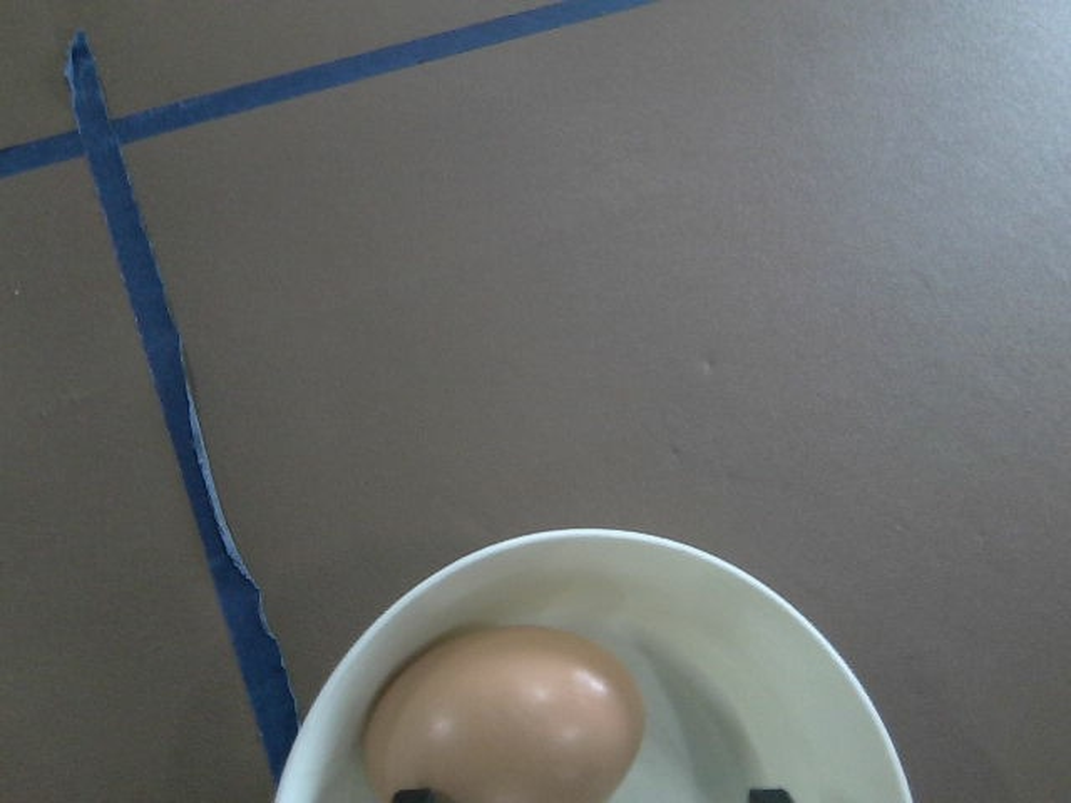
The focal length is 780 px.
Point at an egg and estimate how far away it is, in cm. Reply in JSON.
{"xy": [504, 715], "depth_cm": 15.6}
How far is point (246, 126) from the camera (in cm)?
24.2
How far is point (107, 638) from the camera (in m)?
0.188
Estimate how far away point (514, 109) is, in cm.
25.4
